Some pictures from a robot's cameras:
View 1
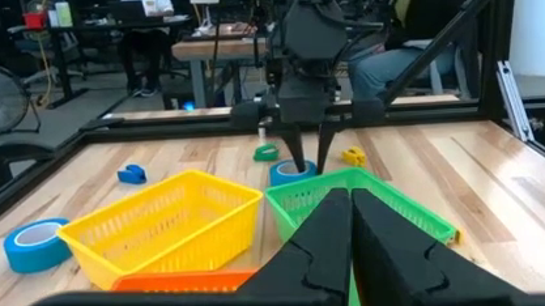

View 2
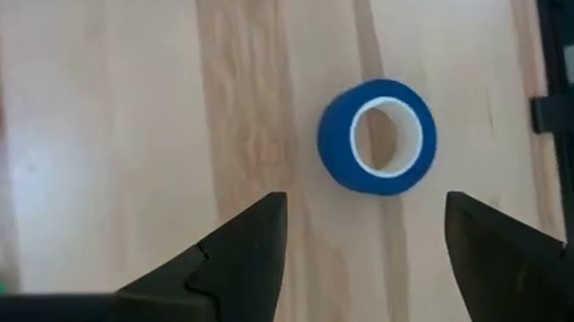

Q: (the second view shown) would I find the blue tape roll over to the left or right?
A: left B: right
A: B: right
